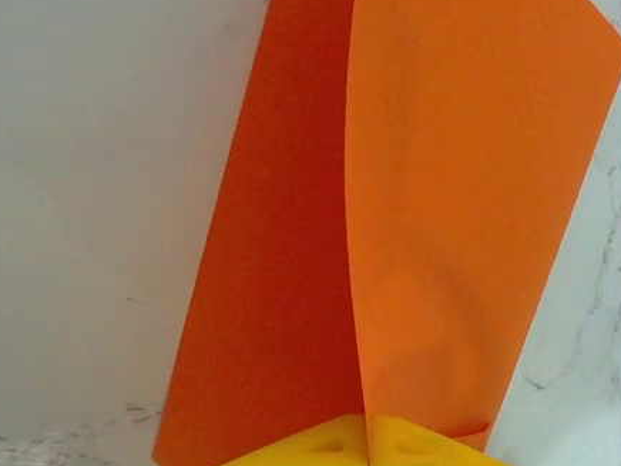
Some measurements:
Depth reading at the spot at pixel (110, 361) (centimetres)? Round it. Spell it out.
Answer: nine centimetres
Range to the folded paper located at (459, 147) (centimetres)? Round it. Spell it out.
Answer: eleven centimetres
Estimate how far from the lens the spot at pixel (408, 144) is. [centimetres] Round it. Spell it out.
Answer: eleven centimetres
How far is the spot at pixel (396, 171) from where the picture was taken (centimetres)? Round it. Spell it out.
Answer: eleven centimetres
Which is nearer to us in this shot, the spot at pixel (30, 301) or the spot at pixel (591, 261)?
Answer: the spot at pixel (30, 301)
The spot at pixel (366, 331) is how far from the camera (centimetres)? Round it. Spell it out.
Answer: eleven centimetres
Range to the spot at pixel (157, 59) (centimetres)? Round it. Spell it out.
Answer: eight centimetres
